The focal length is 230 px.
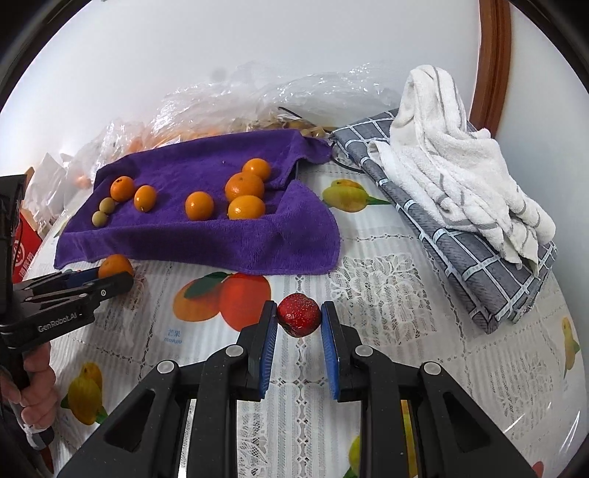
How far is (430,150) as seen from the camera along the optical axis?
193 mm

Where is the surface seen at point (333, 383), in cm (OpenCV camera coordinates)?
(1.2, 4.8, 7.1)

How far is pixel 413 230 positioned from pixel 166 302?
0.777ft

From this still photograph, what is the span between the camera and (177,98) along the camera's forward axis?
0.310 m

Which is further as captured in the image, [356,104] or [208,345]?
[356,104]

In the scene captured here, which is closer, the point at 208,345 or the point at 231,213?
the point at 208,345

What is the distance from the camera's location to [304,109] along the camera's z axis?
0.321 meters

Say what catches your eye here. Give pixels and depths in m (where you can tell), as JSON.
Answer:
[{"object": "white towel", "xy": [460, 162], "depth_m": 0.164}, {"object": "grey checked cloth", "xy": [479, 257], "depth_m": 0.147}, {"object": "red box", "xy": [26, 250]}, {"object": "small red fruit", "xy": [299, 319], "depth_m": 0.111}]

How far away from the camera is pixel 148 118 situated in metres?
0.351

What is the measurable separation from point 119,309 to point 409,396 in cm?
23.0

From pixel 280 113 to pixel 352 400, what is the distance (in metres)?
0.385

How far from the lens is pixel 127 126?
323mm

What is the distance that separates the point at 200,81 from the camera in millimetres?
319

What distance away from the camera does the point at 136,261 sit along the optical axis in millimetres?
195

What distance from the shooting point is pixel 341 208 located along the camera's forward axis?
232 millimetres

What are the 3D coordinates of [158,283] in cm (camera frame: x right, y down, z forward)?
(-12.9, 3.0, 17.8)

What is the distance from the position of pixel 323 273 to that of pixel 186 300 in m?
0.114

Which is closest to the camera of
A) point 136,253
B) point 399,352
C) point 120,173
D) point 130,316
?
point 399,352
